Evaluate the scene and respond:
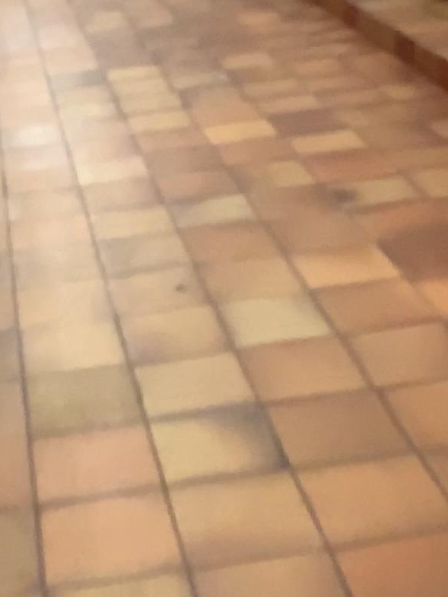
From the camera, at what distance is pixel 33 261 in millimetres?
3424

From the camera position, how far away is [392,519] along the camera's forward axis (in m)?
2.26

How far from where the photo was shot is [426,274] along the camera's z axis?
10.5 feet

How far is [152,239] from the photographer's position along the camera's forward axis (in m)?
3.52

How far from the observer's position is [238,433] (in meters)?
2.55

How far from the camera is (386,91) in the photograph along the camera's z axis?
4.69 m

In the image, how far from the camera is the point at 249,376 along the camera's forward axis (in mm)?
2774

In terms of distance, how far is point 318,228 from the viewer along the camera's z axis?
3.53 meters
